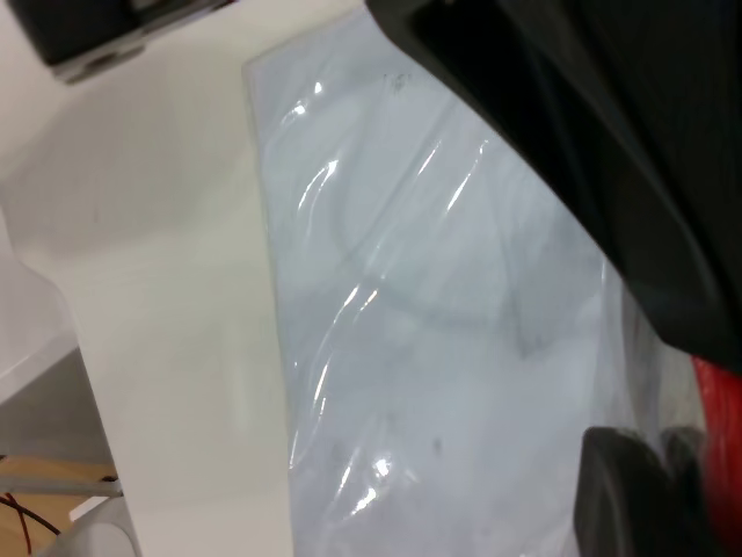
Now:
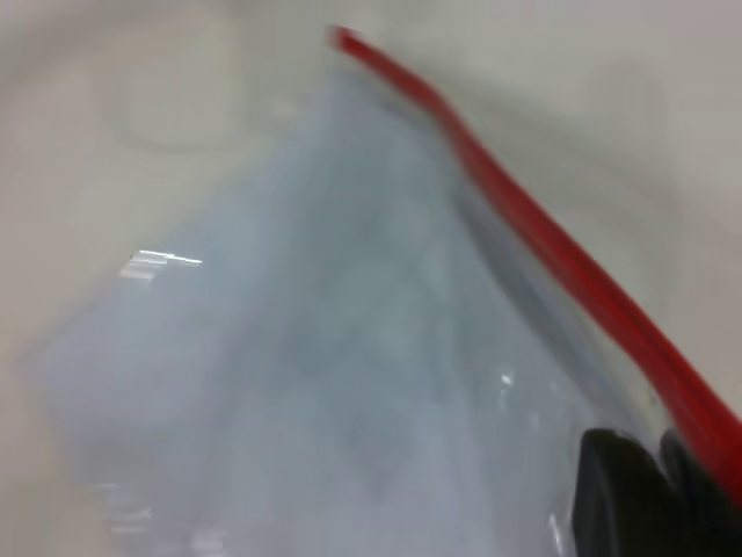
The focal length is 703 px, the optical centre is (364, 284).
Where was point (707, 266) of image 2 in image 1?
out of view
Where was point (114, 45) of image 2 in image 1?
out of view
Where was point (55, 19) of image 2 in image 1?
out of view
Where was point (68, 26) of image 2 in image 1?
out of view
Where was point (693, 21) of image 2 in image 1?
out of view
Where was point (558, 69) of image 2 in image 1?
out of view
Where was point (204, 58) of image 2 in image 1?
out of view
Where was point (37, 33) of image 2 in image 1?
out of view
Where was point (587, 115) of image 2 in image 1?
out of view
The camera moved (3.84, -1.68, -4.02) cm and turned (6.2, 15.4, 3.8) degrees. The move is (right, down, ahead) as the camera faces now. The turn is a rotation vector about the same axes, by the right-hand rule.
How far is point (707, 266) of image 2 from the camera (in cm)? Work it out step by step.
In image 1: out of view, so can't triangulate
Depth by eye ~ 30.3 cm
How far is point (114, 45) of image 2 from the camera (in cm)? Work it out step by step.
In image 1: out of view, so can't triangulate
Depth by eye ~ 43.0 cm
